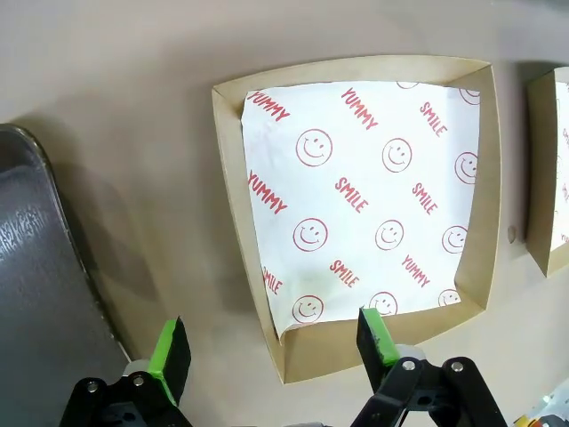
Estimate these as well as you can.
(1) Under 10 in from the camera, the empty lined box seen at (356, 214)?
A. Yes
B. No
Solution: A
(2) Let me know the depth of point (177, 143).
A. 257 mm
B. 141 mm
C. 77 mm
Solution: B
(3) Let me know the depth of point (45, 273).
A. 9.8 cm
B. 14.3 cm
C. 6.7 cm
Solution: B
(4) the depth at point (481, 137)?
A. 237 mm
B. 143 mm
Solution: B
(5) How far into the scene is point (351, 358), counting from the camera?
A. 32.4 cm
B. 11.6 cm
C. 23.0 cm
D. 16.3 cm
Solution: D
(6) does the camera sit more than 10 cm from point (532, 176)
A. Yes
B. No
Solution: A
